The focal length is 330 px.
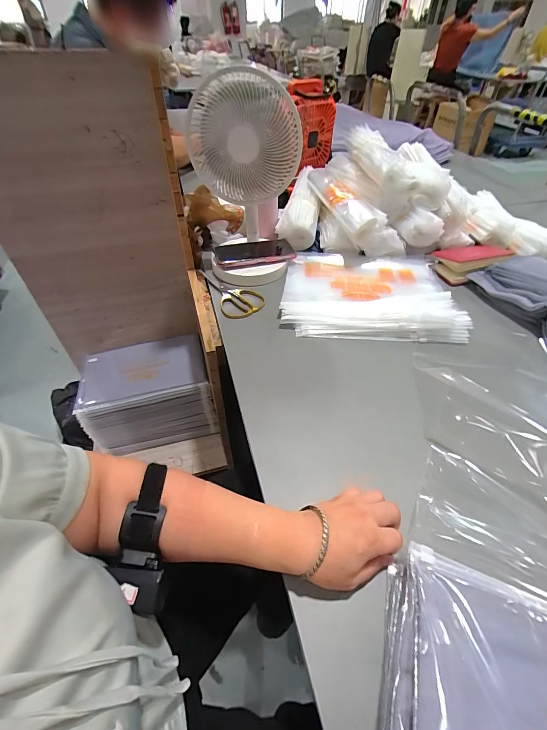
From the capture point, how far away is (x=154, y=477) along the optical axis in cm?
32.2

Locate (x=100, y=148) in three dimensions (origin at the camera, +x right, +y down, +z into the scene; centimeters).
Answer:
(-30.5, -38.2, 57.5)

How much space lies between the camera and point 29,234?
0.637 m

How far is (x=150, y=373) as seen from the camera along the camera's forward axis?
2.649ft

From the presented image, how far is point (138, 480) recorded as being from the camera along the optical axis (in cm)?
31.6

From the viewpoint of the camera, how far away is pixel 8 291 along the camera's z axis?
1924 mm

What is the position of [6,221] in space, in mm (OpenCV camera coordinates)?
(-501, -268, 611)

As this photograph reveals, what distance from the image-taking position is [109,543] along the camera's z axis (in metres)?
0.294

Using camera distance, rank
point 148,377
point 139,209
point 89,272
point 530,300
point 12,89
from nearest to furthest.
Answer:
point 12,89
point 530,300
point 139,209
point 89,272
point 148,377

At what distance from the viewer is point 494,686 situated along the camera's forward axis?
0.237m

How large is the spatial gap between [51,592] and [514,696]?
0.323 meters

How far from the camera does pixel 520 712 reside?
8.99 inches

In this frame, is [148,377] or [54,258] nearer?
[54,258]

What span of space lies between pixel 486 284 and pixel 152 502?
0.707 metres

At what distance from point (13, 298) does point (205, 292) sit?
190.6 cm

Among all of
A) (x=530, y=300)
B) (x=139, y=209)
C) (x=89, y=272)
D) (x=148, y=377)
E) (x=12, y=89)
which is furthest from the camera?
(x=148, y=377)

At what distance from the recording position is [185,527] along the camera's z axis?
0.984ft

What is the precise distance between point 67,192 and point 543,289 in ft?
2.880

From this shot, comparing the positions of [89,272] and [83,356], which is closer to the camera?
[89,272]

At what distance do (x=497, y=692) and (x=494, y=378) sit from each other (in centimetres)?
38.6

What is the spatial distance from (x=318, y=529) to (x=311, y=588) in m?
0.064

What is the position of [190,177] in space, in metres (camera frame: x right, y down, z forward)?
(-0.281, -0.633, 1.099)

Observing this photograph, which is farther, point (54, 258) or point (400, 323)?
point (54, 258)
